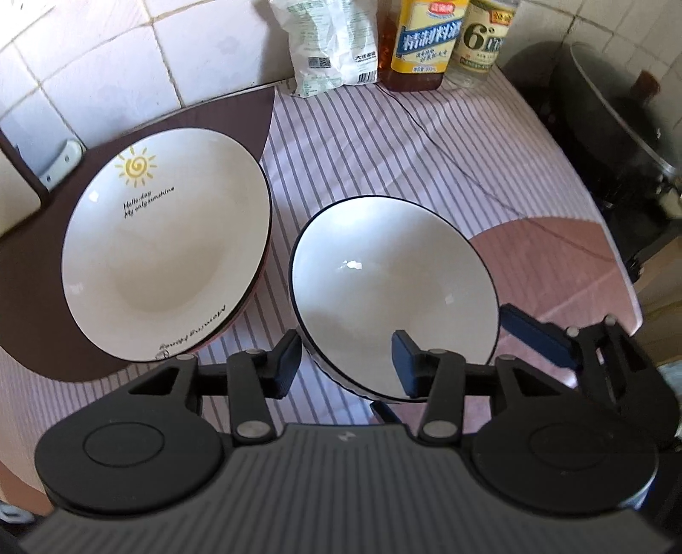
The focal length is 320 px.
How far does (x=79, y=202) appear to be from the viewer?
212 millimetres

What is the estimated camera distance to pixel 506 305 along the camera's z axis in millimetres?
160

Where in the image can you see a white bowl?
[392,290]

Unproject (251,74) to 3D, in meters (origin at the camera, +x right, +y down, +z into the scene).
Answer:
(-0.112, -0.230, 0.319)

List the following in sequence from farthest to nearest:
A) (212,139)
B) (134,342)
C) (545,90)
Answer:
1. (545,90)
2. (212,139)
3. (134,342)

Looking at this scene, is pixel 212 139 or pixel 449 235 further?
pixel 212 139

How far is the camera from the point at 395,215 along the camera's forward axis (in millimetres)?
164

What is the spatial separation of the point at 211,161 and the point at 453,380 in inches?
9.95

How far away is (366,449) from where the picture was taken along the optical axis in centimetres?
5.6

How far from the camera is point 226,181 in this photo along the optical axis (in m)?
0.245

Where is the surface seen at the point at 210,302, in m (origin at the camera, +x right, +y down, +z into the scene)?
(-0.097, 0.026, 0.215)

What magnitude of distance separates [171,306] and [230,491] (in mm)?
218

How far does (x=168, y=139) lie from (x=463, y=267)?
26.6 cm

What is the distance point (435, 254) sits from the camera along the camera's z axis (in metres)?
0.169

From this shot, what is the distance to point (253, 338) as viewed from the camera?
239 mm

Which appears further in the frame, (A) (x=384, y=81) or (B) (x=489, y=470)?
(A) (x=384, y=81)

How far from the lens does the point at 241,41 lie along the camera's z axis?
270 millimetres

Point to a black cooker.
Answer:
(618,128)

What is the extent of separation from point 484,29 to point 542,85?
0.307 metres

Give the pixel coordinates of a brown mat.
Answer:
[34,298]
